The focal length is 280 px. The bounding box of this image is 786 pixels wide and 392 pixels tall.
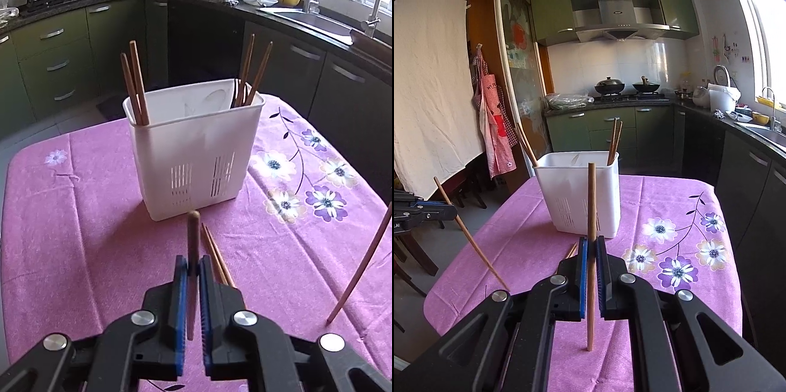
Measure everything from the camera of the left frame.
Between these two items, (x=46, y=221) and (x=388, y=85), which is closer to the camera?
(x=46, y=221)

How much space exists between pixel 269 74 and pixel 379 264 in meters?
0.951

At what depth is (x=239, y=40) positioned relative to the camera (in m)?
1.086

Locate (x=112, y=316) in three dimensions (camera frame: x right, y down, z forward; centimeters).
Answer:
(-9.3, 13.4, 28.0)

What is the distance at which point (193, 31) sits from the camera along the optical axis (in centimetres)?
128.9

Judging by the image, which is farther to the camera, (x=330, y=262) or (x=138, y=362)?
(x=330, y=262)

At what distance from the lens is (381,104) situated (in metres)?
0.717

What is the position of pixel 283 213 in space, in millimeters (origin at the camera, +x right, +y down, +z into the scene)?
(125, 26, 383)

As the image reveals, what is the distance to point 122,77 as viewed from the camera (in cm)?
180.2

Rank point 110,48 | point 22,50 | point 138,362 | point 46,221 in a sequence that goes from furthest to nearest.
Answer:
point 110,48, point 22,50, point 46,221, point 138,362

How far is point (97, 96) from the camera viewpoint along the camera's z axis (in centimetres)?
178.6

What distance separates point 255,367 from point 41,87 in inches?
73.33

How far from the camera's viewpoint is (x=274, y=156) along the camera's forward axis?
0.462 m

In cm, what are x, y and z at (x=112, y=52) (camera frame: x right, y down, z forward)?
(-55.1, -95.2, 161.3)

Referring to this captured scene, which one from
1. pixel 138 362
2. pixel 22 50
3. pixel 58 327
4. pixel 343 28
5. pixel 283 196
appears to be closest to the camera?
pixel 138 362

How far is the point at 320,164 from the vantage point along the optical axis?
1.495 ft

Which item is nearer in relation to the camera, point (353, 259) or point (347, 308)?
point (347, 308)

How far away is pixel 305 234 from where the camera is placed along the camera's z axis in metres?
0.361

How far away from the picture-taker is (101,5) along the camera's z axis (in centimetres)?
132.3

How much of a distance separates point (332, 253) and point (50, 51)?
5.676ft

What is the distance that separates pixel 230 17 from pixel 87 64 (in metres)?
1.005

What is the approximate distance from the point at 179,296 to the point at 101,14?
180.9cm

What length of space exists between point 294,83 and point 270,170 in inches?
28.55
